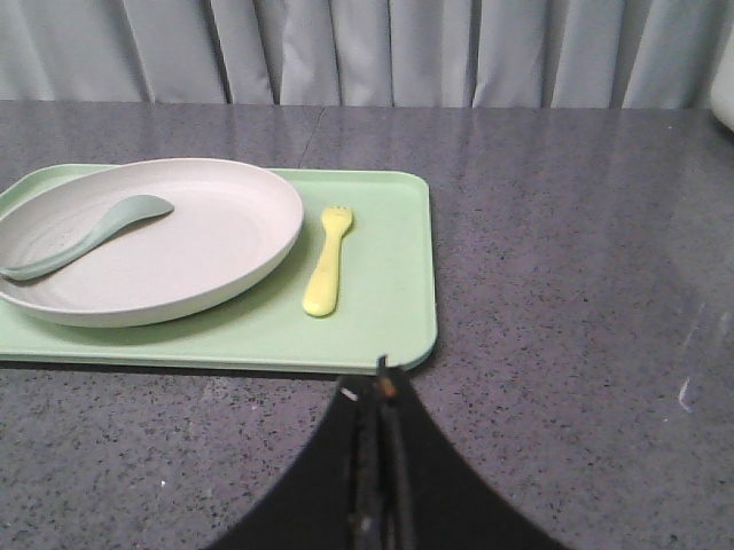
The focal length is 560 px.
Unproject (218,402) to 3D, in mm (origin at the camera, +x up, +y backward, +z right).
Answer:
(-78, -312, -80)

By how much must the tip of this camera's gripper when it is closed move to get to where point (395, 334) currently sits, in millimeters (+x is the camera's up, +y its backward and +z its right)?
(-14, -239, 17)

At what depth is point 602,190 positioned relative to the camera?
20.64 inches

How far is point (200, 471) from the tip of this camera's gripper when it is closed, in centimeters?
19.2

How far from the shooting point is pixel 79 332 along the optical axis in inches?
14.26

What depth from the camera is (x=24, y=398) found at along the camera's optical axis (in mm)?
318

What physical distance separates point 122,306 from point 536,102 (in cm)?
57.5

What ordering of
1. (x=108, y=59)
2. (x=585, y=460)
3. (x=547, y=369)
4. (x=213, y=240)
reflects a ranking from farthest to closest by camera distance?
(x=108, y=59) > (x=213, y=240) > (x=547, y=369) > (x=585, y=460)

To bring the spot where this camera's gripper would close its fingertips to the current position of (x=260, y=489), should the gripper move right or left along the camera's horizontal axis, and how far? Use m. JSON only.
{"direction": "left", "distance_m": 0.051}

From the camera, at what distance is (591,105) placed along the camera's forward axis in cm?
73.0

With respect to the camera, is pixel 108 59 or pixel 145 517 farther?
pixel 108 59

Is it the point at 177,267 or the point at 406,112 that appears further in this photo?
the point at 406,112

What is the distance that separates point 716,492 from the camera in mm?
263

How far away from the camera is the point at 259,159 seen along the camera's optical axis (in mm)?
600

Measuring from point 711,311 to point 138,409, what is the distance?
0.36m

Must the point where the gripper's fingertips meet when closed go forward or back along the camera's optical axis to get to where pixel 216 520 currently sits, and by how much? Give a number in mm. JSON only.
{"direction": "forward", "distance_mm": 137}

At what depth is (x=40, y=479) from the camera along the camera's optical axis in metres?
0.27

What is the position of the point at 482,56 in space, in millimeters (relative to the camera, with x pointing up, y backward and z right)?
(257, -712, 149)

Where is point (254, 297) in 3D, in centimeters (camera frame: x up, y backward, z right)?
(-2.5, -38.9, -7.5)

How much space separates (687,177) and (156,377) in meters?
0.51

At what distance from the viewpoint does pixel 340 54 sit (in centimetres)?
73.0

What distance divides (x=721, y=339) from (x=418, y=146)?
0.36m

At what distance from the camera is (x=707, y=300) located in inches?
15.10

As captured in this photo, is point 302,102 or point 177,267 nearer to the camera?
point 177,267

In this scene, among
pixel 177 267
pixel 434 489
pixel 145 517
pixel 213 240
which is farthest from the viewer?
pixel 213 240

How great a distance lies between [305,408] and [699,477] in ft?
0.64

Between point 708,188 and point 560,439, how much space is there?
0.36m
